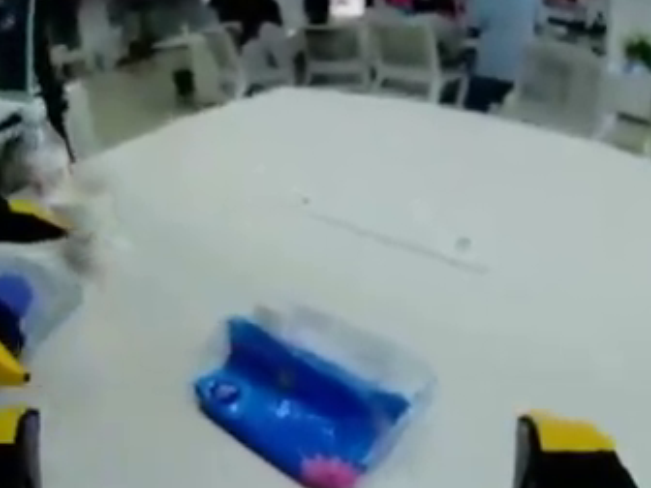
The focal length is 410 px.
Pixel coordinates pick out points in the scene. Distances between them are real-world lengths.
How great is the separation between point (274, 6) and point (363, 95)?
6.231 ft

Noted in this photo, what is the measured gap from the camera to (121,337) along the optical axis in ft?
1.023

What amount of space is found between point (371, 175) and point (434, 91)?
2.028 metres

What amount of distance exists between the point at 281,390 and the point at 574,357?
9.30 inches

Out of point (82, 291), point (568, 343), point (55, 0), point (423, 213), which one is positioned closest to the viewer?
point (568, 343)

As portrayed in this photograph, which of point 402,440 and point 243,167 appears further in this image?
point 243,167

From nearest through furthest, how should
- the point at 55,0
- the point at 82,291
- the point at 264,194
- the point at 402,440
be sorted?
the point at 402,440, the point at 82,291, the point at 264,194, the point at 55,0

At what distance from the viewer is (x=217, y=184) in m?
0.570

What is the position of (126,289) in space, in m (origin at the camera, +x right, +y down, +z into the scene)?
(-0.193, 0.046, 0.367)

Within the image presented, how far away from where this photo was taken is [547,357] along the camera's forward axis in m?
0.288

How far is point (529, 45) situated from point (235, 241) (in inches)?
74.93

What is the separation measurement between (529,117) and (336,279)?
5.942ft

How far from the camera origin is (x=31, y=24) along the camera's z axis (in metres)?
0.503

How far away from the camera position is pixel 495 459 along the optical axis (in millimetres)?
219

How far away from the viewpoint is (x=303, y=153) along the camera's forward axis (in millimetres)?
664

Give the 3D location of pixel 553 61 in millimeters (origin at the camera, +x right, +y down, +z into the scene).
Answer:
(1121, -853, 1609)

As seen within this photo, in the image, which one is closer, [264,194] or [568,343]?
[568,343]

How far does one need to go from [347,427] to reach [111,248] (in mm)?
339

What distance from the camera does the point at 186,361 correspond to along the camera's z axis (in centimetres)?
29.4

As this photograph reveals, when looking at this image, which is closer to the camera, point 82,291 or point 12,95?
point 82,291

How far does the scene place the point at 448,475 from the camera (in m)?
0.214

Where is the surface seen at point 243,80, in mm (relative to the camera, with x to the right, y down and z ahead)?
(-492, -1022, 2375)

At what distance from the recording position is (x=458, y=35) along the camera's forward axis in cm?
238.8
